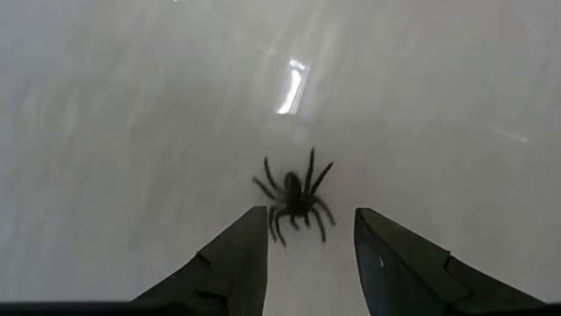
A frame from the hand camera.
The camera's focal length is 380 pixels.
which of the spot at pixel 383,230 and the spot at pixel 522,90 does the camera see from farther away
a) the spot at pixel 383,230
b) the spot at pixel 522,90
b
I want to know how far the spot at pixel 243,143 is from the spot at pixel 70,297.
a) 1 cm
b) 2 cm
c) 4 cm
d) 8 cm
d
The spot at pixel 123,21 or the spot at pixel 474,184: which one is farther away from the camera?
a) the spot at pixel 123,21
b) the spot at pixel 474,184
b
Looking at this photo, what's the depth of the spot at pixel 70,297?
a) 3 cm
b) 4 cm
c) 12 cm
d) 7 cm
c
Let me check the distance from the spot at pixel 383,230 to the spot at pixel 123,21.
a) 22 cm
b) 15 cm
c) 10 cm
c
